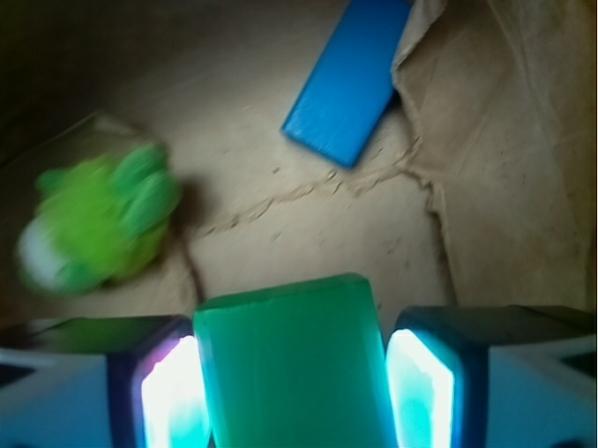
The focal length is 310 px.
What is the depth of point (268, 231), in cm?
13.9
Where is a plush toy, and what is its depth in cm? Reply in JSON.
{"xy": [98, 226], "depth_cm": 10.8}
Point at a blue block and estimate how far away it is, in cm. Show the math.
Position in the image: (334, 114)
Edge pixels: (321, 55), (391, 93)
Size in pixels = sqrt((391 - 321)^2 + (93 - 55)^2) = 80 px
Real size ≈ 3.2 cm
Depth = focal length * real size / size in pixels = 310 * 3.2 / 80 = 12.4 cm
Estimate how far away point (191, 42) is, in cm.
13.1
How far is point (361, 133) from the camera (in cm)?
12.1
